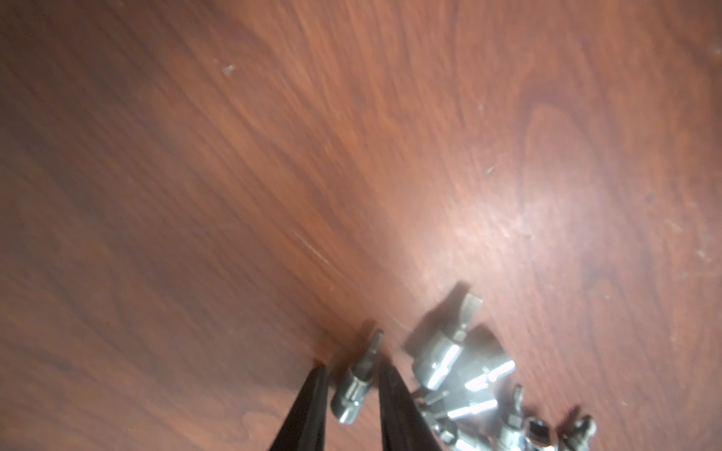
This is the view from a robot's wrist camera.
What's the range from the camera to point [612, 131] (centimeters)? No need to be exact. 7 cm
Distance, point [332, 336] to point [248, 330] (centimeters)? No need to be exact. 3 cm
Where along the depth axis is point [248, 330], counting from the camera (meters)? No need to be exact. 0.09 m
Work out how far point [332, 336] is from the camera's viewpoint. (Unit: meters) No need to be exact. 0.09 m
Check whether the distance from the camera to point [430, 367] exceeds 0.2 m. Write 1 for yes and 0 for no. 0
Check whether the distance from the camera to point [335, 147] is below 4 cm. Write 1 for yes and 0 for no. 0
